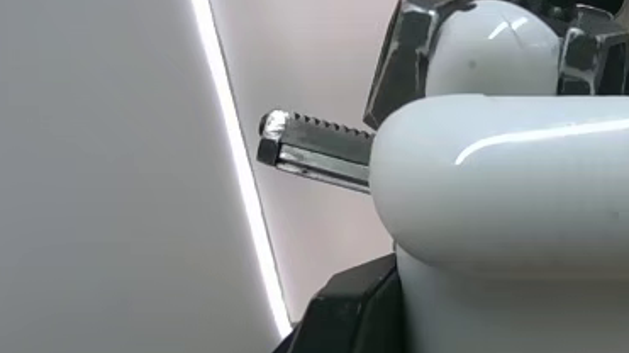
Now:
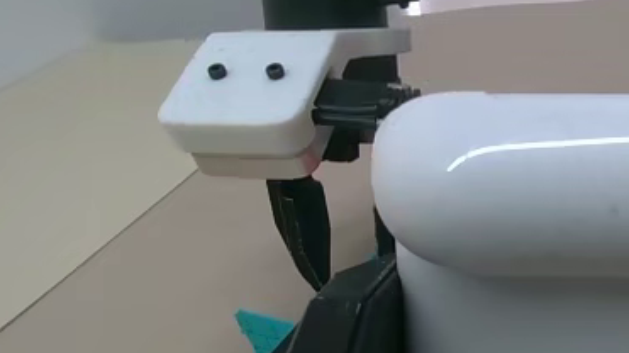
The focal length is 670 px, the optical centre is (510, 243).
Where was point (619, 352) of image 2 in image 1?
moved
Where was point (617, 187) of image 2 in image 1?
moved
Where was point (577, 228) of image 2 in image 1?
moved
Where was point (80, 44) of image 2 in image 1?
out of view
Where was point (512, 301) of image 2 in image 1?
moved
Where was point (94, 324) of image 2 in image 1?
out of view
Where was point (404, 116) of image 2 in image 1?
on the gripper
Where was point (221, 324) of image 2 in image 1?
out of view
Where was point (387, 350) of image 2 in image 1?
on the gripper
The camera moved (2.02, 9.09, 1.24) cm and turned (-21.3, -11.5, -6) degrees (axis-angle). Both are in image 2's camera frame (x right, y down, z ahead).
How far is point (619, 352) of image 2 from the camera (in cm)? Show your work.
In image 1: it moved, so can't triangulate
Depth by eye: about 8.8 cm
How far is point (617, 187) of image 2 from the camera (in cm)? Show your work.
In image 1: it moved, so can't triangulate
Depth by eye: about 7.2 cm
